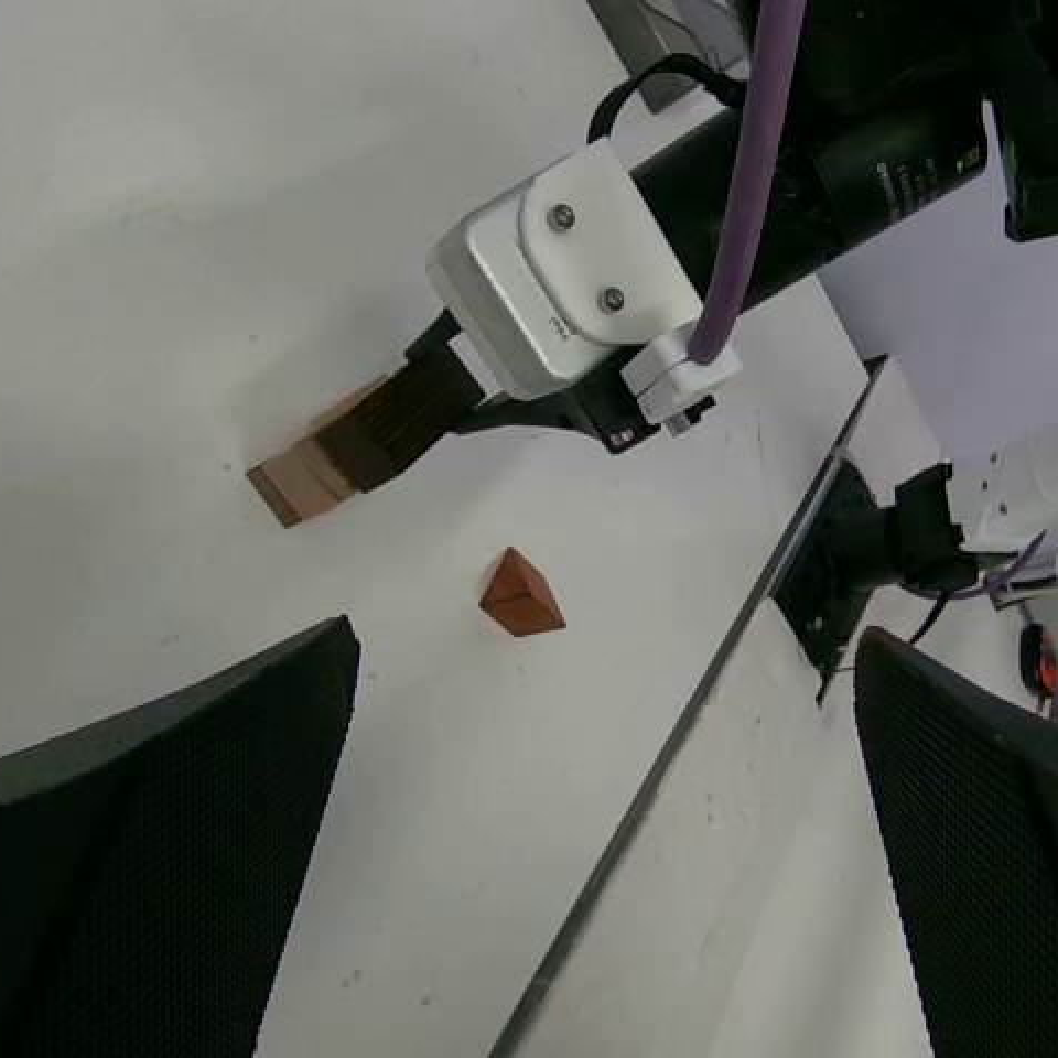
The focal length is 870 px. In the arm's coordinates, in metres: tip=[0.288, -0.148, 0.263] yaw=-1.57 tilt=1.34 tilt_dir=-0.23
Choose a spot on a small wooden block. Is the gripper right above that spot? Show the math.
Small wooden block: pixel (521, 605)
Going straight down, the gripper lands at: (129, 748)
Gap right in the picture ≈ 0.158 m
Gap up in the picture ≈ 0.085 m
Picture right, in the arm's axes = (cos(yaw), sin(yaw)) = (cos(-1.57), sin(-1.57)) = (0.001, -1.000)
Picture up, in the arm's axes = (-sin(yaw), cos(yaw)) = (1.000, 0.001)
Move = gap right * picture right + gap up * picture up = 0.158 * (0.001, -1.000) + 0.085 * (1.000, 0.001) = (0.085, -0.158) m
Target = tip + move = (0.288, -0.148) + (0.085, -0.158) = (0.373, -0.306) m
Distance to move = sqrt(0.085^2 + (-0.158)^2) = 0.179 m
Lined up (within 0.02 m)? 0.179 >= 0.02, so no
